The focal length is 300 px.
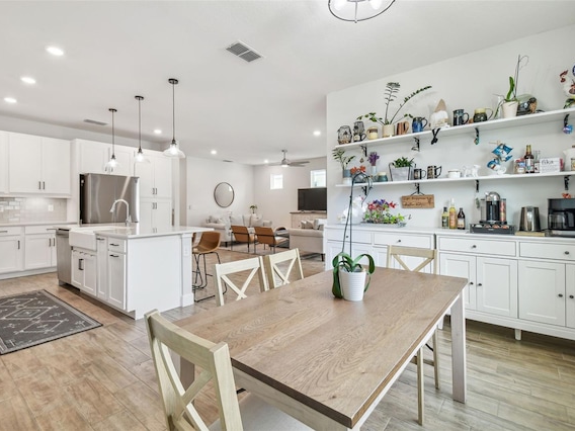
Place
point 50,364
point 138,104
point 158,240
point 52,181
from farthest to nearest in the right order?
point 52,181
point 138,104
point 158,240
point 50,364

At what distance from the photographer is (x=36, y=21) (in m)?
2.61

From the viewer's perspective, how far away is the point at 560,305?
91.2 inches

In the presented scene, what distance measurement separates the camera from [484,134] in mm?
3013

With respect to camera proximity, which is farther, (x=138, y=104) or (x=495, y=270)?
(x=138, y=104)

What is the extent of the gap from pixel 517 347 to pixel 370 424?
173 centimetres

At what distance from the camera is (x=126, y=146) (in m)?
6.62

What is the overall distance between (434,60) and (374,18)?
3.78 feet

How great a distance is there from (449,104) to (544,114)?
2.99 feet

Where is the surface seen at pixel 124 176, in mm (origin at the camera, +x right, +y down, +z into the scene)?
(-3260, -779, 6001)

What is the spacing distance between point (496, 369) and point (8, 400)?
131 inches

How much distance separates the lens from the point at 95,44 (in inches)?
114

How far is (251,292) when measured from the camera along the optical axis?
4027 millimetres

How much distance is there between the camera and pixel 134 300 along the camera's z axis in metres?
3.19

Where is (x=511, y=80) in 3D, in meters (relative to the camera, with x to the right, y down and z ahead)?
(2.10, -1.27, 2.71)

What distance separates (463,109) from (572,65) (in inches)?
34.8

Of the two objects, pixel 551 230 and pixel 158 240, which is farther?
pixel 158 240

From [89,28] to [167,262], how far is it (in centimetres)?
238

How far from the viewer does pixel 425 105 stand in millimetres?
3362

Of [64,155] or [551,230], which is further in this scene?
[64,155]

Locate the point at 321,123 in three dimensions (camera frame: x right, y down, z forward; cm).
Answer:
(66, -177, 569)

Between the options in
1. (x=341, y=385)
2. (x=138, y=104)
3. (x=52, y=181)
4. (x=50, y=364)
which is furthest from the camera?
(x=52, y=181)

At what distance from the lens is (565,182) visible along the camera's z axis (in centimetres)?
261
